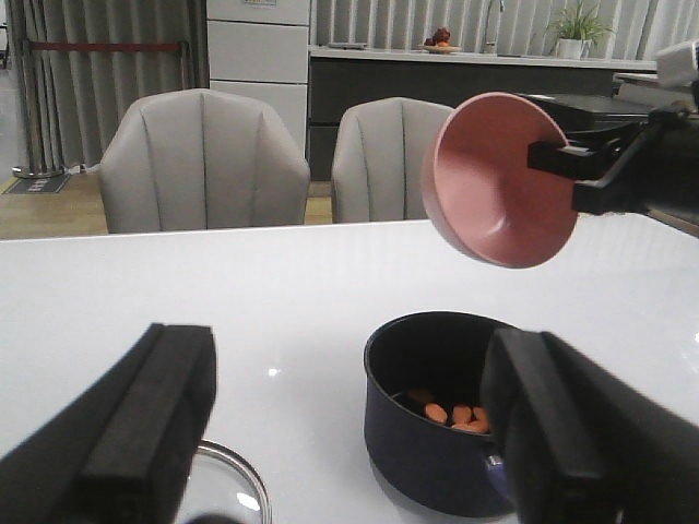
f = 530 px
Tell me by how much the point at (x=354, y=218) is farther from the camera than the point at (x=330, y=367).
792 mm
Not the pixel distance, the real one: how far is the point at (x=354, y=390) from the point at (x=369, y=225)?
483 mm
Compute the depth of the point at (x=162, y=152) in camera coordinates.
1287 mm
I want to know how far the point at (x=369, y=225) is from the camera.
986 mm
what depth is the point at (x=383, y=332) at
483 mm
